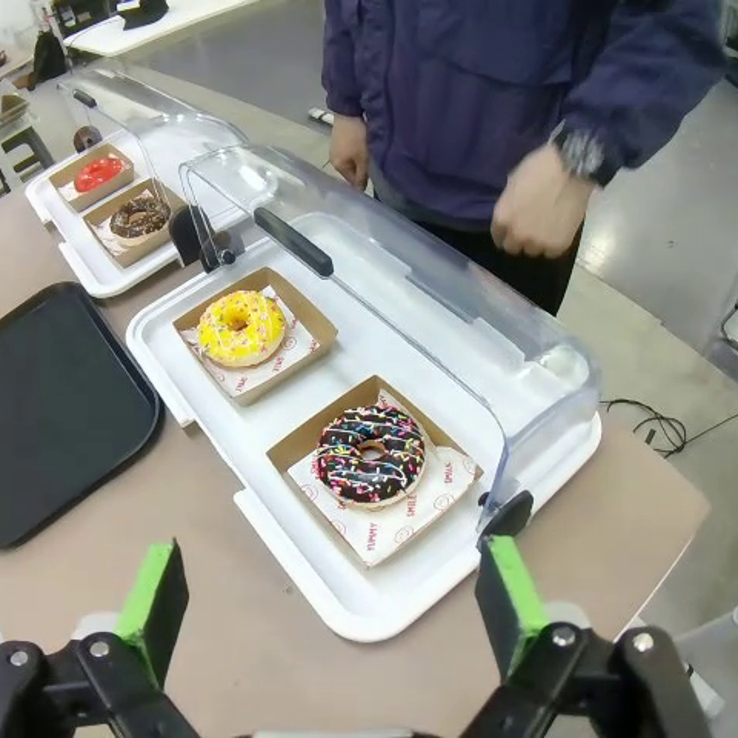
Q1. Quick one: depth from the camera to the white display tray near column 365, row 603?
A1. Roughly 404 mm

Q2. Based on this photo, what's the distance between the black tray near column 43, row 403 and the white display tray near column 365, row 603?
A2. Roughly 449 mm

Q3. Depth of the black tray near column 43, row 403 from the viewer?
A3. Roughly 631 mm

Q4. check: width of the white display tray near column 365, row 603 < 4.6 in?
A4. Nope

